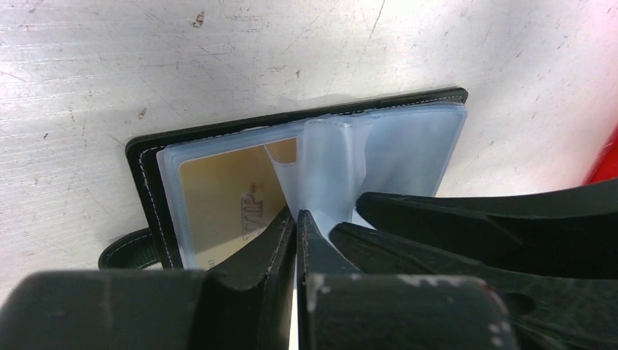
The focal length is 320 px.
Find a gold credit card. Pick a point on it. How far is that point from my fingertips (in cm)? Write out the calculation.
Where the fingertips would meet: pixel (296, 215), depth ≈ 14.9 cm
Gold credit card: pixel (235, 200), depth ≈ 12.8 cm
Forward = object depth - fingertip depth = 12.8 - 14.9 = -2.1 cm
Right of the fingertips ≈ -2.4 cm
Down from the fingertips ≈ -0.8 cm
Total distance = √(forward² + right² + down²) = √((-2.1)² + (-2.4)² + (-0.8)²) = 3.3 cm
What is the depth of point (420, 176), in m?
0.172
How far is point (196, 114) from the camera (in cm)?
10.7
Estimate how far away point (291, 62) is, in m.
0.112
